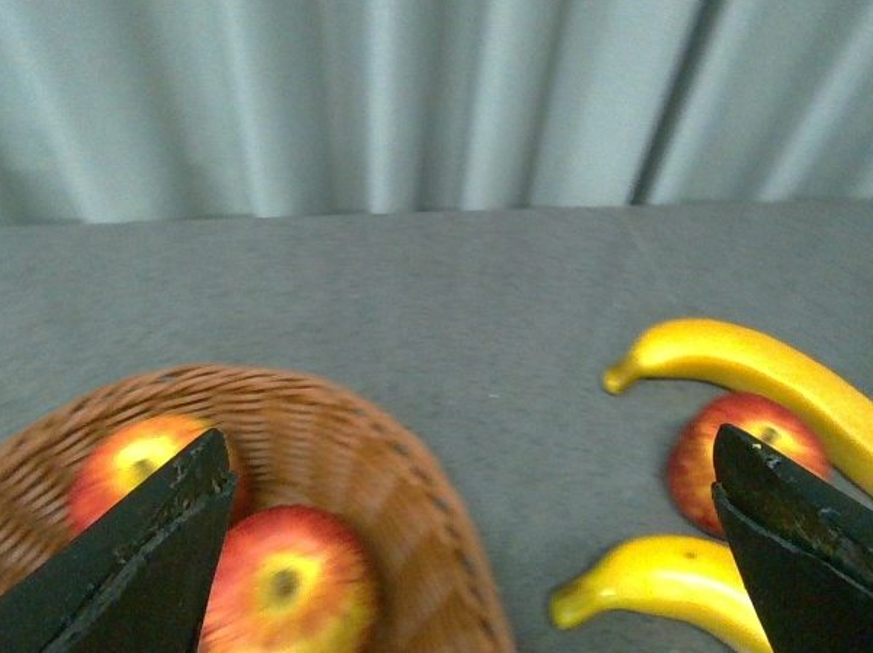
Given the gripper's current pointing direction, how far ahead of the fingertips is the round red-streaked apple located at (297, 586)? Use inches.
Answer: Roughly 2.3 inches.
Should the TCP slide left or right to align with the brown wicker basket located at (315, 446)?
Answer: Should be left.
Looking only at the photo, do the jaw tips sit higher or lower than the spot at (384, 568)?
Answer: The jaw tips are higher in the photo.
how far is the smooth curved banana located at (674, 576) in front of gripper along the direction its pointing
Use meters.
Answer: Roughly 0.093 meters ahead of the tips.
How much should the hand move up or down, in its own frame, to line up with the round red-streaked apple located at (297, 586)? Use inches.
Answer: You'd move 5.0 inches down.
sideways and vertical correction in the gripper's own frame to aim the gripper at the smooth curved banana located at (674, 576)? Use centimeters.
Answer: You'd move 11.5 centimeters to the right and 17.1 centimeters down.
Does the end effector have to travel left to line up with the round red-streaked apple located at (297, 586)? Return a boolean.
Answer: true
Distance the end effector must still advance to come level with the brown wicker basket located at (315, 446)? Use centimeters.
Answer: Still 14.2 centimeters.
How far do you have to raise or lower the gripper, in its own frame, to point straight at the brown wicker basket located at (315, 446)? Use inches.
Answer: For the arm to point straight at the brown wicker basket located at (315, 446), its up/down shift in the gripper frame is 5.3 inches down.
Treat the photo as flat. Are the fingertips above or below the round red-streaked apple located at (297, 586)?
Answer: In the photo, the fingertips are above the round red-streaked apple located at (297, 586).
